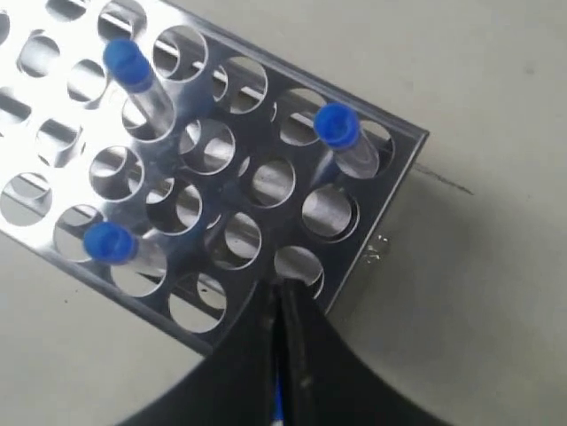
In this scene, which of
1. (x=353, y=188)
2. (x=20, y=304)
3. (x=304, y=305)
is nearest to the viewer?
(x=304, y=305)

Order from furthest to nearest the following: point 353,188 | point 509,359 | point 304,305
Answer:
point 509,359
point 353,188
point 304,305

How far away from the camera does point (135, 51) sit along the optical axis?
0.13m

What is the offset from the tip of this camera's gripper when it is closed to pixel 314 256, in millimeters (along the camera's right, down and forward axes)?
(12, -9, 36)

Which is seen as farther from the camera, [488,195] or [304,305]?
[488,195]

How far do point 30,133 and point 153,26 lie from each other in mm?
64

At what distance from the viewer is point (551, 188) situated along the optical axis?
9.00 inches

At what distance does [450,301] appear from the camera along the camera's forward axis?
0.754ft

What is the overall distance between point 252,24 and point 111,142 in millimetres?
127

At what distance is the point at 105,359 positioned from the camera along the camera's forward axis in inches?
9.78

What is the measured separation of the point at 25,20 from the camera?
0.574 feet

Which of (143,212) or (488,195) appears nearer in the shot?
(143,212)

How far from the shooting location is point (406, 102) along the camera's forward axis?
0.24m

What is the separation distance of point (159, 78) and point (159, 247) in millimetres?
63

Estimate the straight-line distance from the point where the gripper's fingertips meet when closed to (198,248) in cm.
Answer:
5.1

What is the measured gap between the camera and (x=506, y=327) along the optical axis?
22.6 cm

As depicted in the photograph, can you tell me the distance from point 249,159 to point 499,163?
14.6 centimetres

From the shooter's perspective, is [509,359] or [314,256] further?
[509,359]

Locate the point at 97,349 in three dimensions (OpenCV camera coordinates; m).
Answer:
(-0.104, 0.088, 0.249)

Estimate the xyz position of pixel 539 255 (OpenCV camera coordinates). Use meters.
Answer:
(0.132, 0.031, 0.227)

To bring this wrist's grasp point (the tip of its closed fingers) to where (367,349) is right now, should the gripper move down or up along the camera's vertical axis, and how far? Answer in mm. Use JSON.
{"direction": "down", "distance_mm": 50}

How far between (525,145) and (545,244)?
0.05 meters

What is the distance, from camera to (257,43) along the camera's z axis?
9.96 inches

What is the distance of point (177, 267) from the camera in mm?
160

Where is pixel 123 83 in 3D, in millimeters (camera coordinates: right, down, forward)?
(-51, -35, 141)

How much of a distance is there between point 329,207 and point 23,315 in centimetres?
19.0

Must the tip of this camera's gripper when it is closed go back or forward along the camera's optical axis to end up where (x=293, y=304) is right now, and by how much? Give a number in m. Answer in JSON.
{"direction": "back", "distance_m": 0.020}
